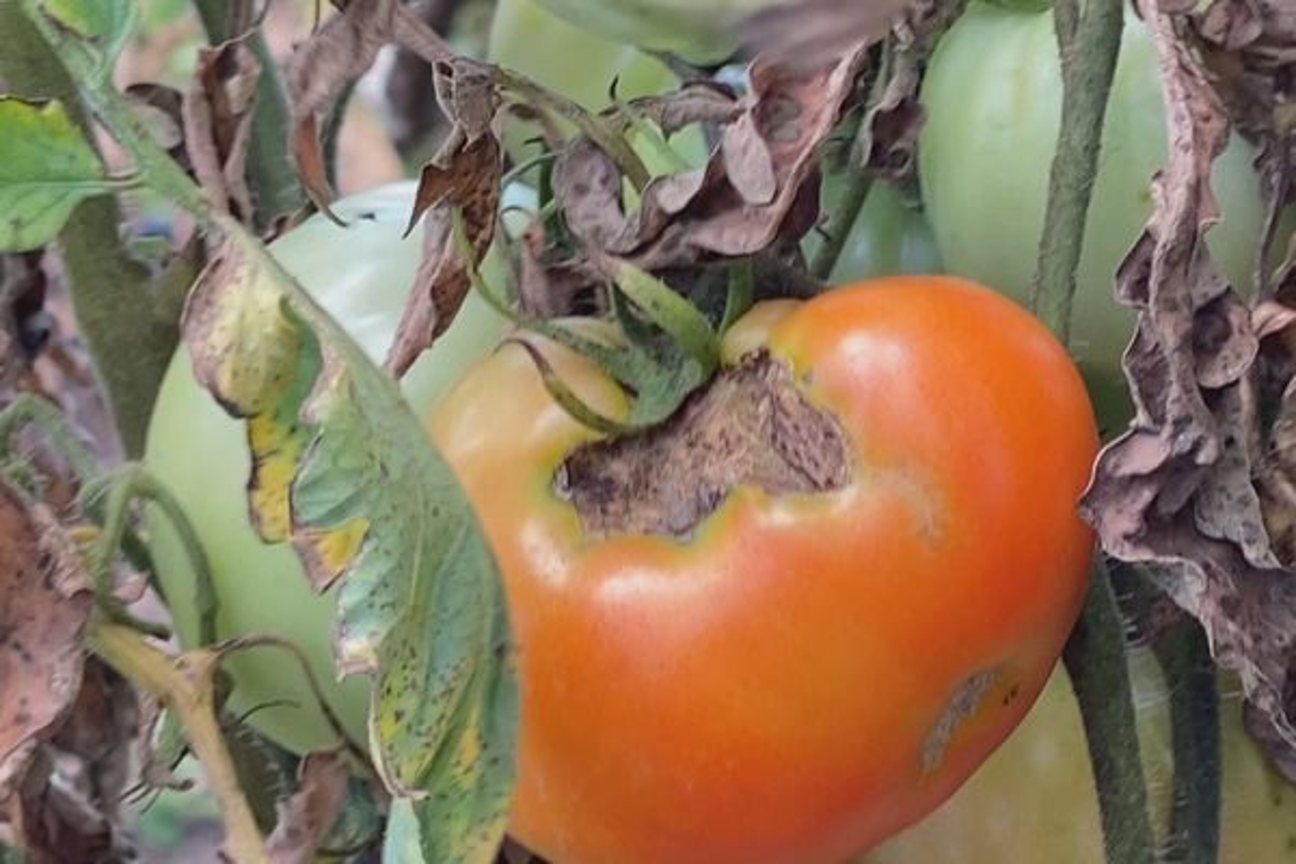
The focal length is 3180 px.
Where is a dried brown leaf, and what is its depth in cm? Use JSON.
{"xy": [441, 255], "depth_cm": 37.4}
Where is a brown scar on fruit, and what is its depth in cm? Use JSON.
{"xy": [709, 454], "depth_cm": 36.5}
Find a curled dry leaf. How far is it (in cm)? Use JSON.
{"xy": [731, 180], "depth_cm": 36.2}
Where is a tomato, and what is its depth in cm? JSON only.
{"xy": [223, 469], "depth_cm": 41.4}
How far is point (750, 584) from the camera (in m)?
0.348
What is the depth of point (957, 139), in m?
0.406
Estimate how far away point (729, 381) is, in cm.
36.8
